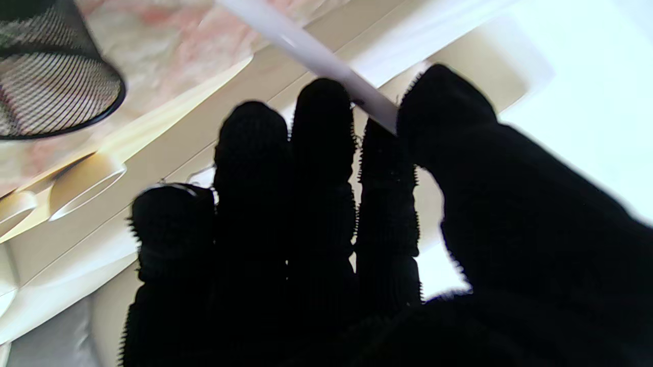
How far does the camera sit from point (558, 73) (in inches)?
16.27

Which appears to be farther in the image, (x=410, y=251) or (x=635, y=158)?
(x=635, y=158)

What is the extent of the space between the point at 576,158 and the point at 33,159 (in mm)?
756

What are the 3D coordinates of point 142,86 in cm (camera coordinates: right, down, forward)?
(-22.1, -12.1, 35.2)

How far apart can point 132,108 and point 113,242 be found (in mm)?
182

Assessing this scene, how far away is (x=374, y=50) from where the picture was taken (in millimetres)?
404

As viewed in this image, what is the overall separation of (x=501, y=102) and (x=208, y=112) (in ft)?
1.39

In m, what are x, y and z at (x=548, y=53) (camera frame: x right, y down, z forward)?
(0.352, -0.195, 0.418)

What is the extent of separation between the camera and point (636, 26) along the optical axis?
423 mm

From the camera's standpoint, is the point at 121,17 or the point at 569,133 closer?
the point at 121,17

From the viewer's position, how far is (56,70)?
0.16 meters

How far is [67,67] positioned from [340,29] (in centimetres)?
34.2

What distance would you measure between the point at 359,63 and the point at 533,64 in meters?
0.27

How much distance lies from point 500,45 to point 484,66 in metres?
0.04

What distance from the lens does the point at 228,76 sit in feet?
1.33

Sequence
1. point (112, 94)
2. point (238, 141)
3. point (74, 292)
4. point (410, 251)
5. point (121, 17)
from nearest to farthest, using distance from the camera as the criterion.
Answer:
point (238, 141) < point (410, 251) < point (112, 94) < point (121, 17) < point (74, 292)

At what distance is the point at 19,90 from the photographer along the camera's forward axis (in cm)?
16.5

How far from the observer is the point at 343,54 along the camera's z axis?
1.314 ft

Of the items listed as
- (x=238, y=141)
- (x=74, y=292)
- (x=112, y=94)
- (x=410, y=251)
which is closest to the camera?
(x=238, y=141)

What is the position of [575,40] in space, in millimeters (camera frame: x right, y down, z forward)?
(398, -219, 421)

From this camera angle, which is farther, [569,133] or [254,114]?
[569,133]

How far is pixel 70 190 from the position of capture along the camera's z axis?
0.39m

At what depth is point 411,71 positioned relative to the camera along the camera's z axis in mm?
412
